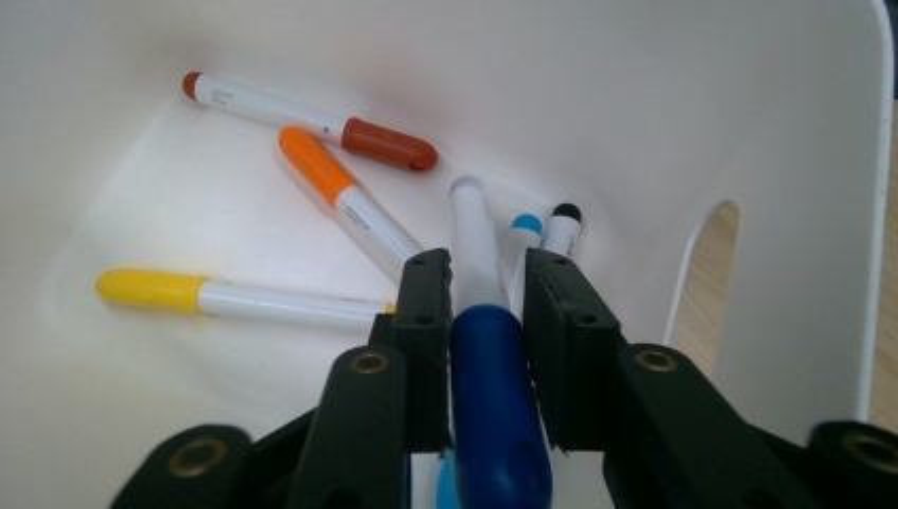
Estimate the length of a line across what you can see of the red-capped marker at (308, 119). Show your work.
Real size ≈ 13.2 cm
Edge pixels: (186, 79), (435, 161)
Apparent size = √((435 − 186)² + (161 − 79)²) = 262 px
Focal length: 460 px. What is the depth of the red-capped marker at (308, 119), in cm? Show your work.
Distance from the camera = focal length × real size ÷ apparent size = 460 × 13.2 ÷ 262 = 23.2 cm
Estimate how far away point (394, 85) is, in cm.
21.4
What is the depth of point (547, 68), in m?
0.172
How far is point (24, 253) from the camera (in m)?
0.195
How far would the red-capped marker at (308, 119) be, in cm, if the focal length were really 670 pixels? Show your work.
Distance from the camera = focal length × real size ÷ apparent size = 670 × 13.2 ÷ 262 = 33.8 cm
